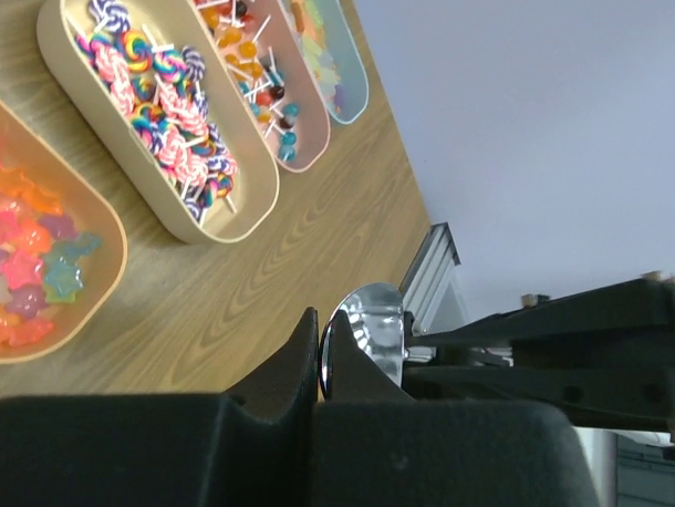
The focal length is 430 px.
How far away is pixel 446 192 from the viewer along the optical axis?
721 millimetres

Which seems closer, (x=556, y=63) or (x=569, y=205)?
(x=556, y=63)

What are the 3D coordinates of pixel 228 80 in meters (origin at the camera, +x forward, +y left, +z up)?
(0.335, 0.084, 0.133)

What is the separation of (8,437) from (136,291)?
301mm

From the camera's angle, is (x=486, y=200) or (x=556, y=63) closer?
(x=556, y=63)

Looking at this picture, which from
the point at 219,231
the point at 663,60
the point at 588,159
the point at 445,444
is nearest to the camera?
the point at 445,444

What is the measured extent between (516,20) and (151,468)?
64.0cm

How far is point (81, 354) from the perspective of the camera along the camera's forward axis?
0.275 m

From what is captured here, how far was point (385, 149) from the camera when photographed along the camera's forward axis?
622 mm

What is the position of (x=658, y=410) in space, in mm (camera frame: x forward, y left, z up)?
(178, -136, -66)

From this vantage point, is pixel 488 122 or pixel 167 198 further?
pixel 488 122

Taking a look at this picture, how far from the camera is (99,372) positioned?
0.929 ft

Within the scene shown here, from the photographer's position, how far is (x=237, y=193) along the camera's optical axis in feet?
1.249

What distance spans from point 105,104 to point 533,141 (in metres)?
0.556

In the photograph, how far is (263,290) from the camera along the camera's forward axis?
410 millimetres

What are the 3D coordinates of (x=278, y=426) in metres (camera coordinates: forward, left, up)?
(0.047, 0.006, -0.019)

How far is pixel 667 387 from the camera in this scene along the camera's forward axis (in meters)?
0.178

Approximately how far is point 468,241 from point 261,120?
0.483 m

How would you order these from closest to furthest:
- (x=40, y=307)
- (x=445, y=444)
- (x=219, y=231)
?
(x=445, y=444), (x=40, y=307), (x=219, y=231)

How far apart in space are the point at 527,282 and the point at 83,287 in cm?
70.7

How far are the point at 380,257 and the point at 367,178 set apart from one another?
4.20 inches

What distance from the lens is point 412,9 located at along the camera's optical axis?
0.578 meters

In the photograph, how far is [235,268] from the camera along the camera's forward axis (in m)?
0.383
